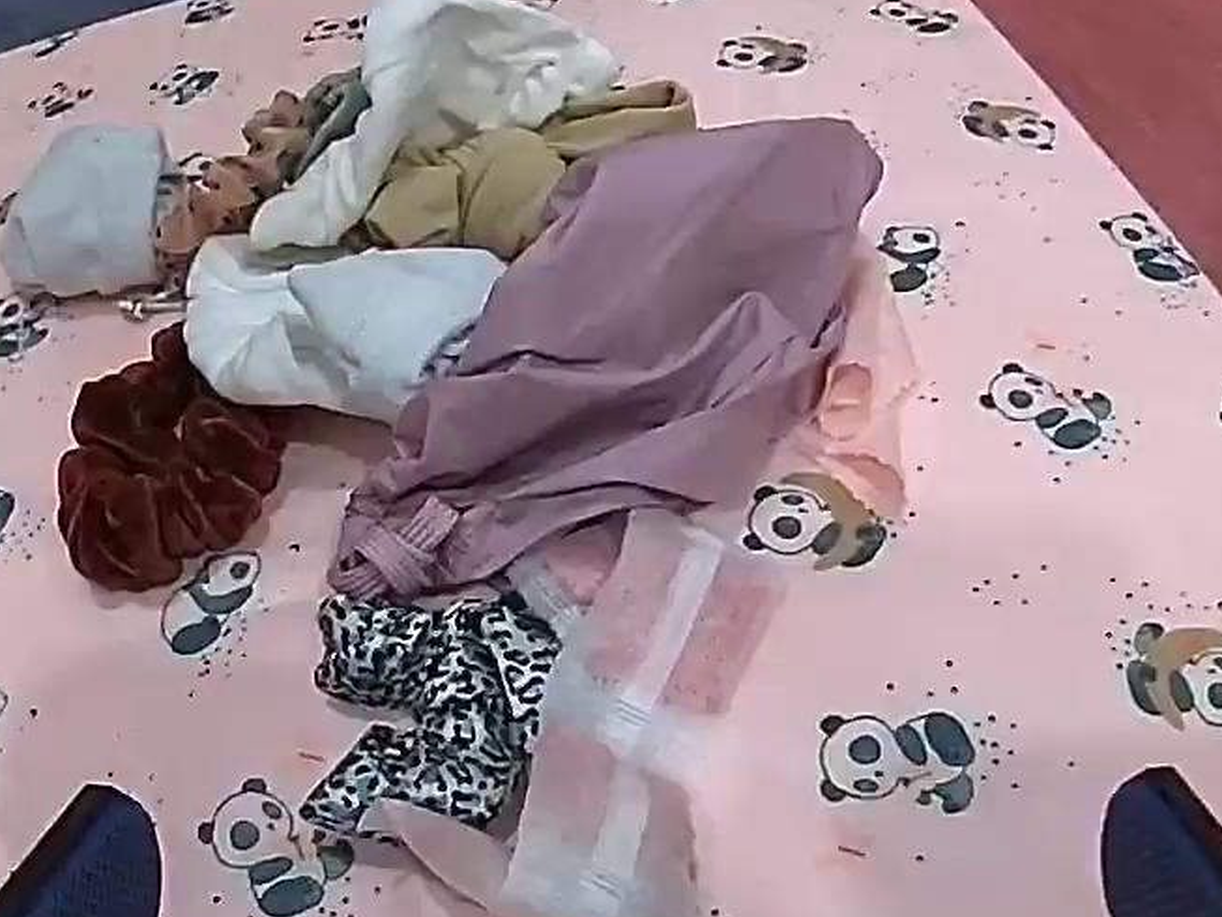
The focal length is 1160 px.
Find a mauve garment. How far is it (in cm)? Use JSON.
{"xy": [663, 332], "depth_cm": 24.3}
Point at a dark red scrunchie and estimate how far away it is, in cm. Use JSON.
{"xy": [163, 474], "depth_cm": 28.1}
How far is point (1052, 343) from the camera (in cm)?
31.8
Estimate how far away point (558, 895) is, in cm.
18.7
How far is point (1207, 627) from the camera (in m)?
0.253
